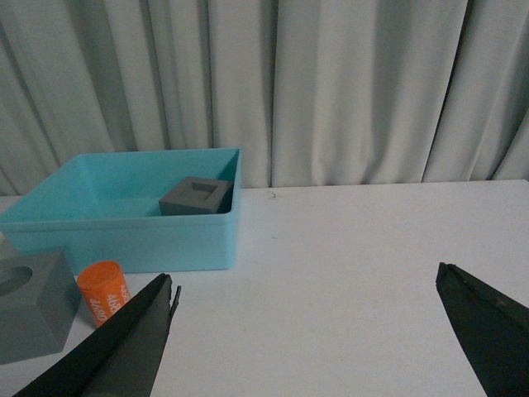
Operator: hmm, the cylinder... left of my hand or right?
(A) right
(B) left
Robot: (B)
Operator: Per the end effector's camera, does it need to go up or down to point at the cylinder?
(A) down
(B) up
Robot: (A)
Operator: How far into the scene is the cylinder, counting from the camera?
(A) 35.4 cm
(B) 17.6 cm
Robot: (A)
